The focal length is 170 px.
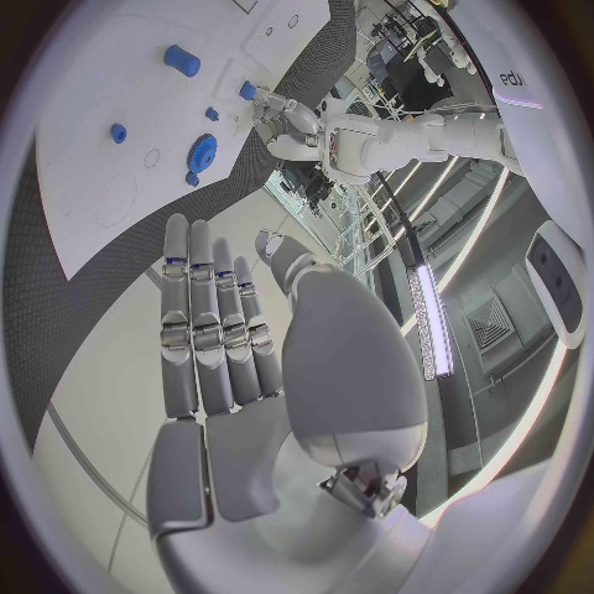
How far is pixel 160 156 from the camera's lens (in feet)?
0.491

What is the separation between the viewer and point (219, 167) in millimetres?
311

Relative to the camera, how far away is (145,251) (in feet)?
0.818

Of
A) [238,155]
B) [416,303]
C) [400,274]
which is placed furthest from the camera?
[400,274]

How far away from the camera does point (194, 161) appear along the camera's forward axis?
0.206m

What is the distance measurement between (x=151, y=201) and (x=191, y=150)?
0.089 m

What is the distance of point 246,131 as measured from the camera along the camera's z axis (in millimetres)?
291

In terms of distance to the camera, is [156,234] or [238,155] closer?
[156,234]

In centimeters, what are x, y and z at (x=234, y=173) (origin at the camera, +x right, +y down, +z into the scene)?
(-16.3, -28.1, 41.1)

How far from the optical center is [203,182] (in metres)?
0.298

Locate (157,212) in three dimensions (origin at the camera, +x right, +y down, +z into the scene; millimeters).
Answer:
(-235, -119, 222)

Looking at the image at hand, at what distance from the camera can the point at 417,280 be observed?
52.1cm

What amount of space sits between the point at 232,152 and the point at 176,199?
0.153 m

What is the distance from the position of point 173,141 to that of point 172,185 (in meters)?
0.074

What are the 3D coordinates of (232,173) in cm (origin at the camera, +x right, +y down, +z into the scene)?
(-16.5, -27.3, 39.8)

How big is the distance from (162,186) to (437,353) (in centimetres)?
76.6

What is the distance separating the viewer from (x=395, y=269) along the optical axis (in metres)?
2.030

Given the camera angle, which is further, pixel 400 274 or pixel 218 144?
pixel 400 274

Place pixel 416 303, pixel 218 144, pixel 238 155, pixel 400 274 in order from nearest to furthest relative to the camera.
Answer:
pixel 218 144 → pixel 238 155 → pixel 416 303 → pixel 400 274

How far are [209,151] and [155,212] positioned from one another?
0.409ft

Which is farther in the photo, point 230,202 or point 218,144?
point 230,202

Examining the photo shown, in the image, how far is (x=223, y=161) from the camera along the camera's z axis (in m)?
0.306

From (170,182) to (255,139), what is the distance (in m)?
0.263
